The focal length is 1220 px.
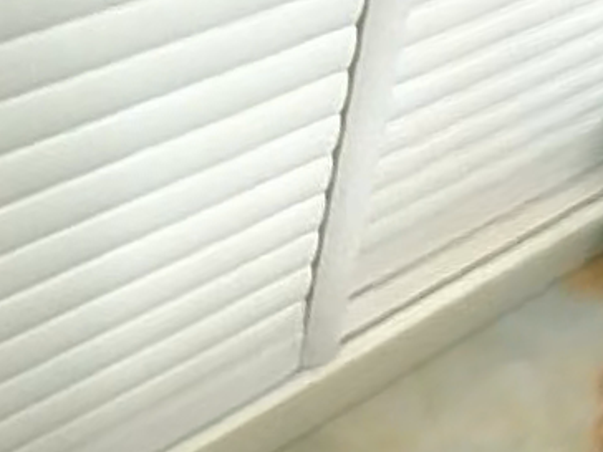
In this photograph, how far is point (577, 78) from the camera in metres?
1.269

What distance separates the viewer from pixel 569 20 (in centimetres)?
119.1

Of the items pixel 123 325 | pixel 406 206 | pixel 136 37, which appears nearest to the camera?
pixel 136 37

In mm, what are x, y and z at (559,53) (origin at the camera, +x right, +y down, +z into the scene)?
(256, -172, 1217)

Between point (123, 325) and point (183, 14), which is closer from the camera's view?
point (183, 14)

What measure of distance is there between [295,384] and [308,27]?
38.1 centimetres

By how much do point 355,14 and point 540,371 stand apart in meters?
0.553

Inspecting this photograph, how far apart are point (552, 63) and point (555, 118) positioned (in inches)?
3.31

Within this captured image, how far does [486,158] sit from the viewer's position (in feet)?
4.080

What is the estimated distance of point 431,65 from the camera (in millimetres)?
1071

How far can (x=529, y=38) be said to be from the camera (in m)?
1.163

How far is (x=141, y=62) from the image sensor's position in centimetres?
77.6

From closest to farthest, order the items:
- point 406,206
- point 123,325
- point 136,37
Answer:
point 136,37, point 123,325, point 406,206

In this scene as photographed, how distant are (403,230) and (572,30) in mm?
259

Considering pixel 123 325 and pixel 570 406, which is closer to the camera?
pixel 123 325

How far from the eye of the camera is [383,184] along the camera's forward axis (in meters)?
1.130

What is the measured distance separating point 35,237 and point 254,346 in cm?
30.4

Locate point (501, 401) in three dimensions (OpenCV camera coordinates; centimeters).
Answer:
(20.1, 17.7, 126.3)

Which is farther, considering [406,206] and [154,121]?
[406,206]

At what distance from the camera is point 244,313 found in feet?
3.373

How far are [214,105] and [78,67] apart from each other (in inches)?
4.80

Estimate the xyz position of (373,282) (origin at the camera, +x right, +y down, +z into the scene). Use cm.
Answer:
(7.0, 5.4, 120.5)

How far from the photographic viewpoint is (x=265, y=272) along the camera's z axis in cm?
101.5
